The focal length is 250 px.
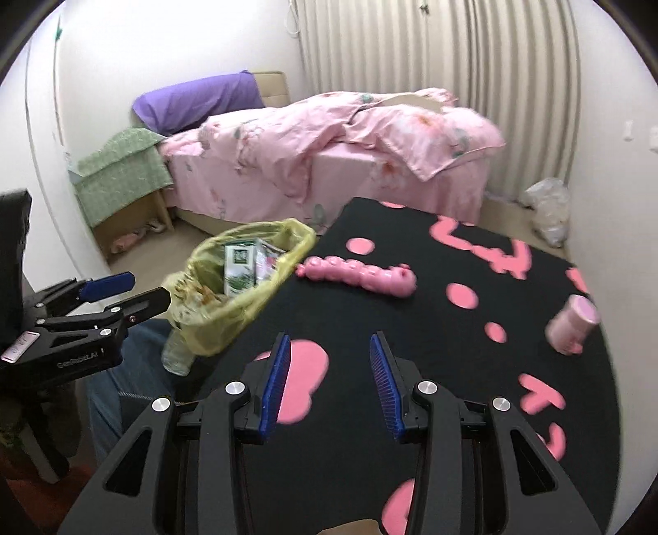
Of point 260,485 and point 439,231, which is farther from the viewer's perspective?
point 439,231

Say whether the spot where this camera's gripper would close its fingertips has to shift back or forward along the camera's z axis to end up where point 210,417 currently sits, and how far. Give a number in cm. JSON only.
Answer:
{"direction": "back", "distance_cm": 6.9}

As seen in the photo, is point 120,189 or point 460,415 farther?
point 120,189

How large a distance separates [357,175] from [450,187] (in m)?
0.23

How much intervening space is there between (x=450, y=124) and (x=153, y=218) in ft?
6.68

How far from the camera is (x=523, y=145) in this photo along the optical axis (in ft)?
4.58

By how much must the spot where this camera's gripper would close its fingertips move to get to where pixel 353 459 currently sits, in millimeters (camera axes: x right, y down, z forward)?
(18, 111, 38)

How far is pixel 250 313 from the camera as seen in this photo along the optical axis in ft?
0.99

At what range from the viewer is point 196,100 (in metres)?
1.44

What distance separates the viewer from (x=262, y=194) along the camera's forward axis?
86.6 centimetres

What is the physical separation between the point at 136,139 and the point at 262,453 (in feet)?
5.79

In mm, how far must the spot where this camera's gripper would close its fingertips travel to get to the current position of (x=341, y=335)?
136

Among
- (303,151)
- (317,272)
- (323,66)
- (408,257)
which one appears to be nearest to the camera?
(317,272)

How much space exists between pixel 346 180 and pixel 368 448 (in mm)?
594

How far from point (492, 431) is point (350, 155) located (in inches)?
25.00

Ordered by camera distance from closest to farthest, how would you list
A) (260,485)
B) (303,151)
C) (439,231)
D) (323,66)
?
(260,485) < (439,231) < (303,151) < (323,66)

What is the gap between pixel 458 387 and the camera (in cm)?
21.1

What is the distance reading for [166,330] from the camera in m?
0.37

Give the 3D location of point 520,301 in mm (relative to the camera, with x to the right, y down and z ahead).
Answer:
(279, 35, 295)

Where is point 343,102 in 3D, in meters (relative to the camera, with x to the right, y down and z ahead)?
(0.041, -0.521, 0.629)

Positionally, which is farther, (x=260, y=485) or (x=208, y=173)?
(x=208, y=173)

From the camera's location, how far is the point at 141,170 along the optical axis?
3.894ft

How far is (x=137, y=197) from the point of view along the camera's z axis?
1255 mm

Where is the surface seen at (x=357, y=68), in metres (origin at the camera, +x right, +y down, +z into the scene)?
(0.277, -2.045, 1.864)

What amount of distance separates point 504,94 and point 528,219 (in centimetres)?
104.3

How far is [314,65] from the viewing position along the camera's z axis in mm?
2059

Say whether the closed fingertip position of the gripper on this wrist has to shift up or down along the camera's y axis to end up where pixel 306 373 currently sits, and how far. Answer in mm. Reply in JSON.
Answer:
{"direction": "down", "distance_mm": 55}
